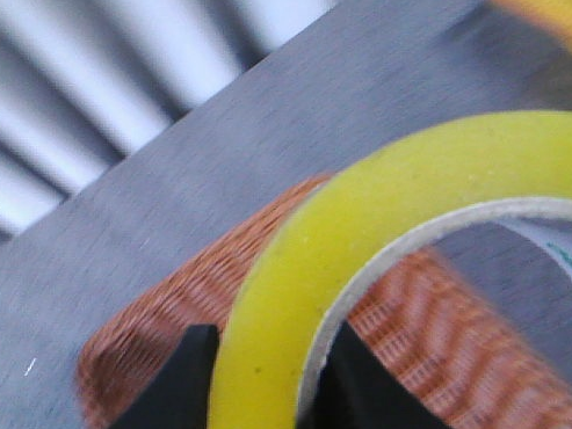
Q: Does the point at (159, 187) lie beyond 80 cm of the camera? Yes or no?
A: no
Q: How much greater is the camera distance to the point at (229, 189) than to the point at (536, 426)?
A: roughly 18.0 cm
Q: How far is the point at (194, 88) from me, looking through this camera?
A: roughly 56.1 cm
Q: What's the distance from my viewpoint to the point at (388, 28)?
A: roughly 52.0 cm
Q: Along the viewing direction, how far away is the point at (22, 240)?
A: roughly 54.7 cm
